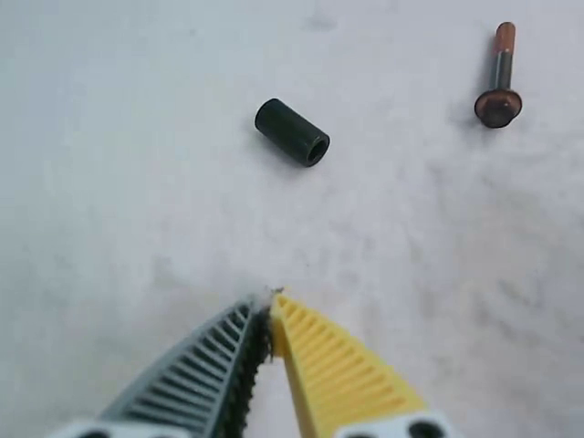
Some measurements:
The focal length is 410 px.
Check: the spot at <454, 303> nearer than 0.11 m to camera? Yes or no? No.
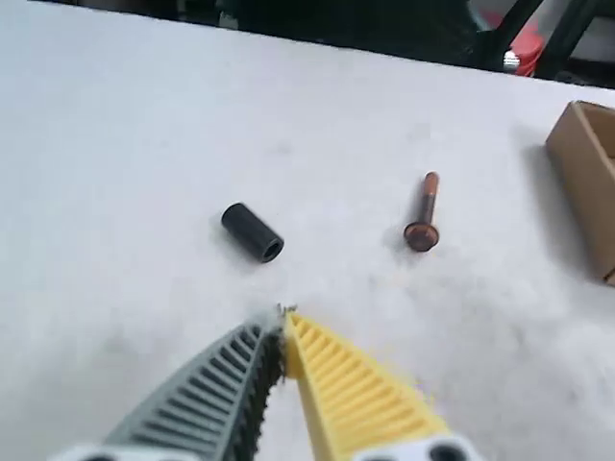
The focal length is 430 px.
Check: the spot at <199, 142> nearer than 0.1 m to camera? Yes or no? No.
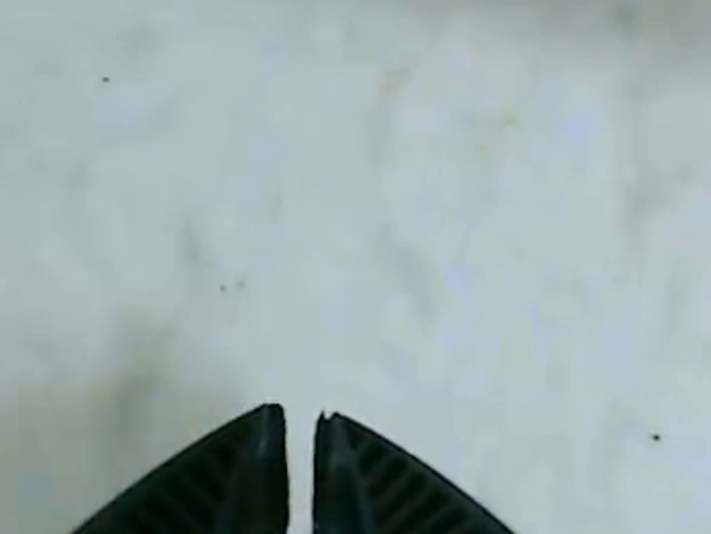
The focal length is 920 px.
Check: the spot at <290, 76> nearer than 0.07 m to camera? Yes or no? No.
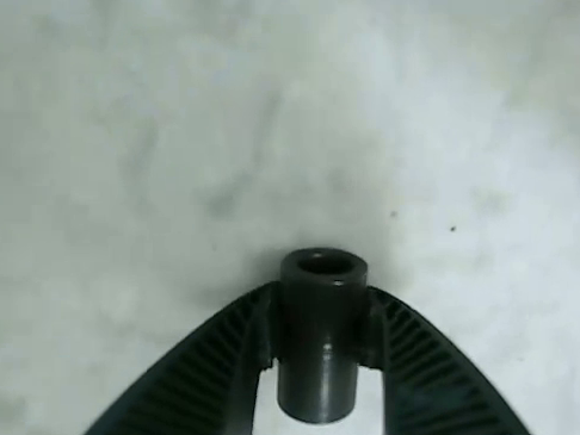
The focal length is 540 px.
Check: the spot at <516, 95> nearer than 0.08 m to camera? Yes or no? No.
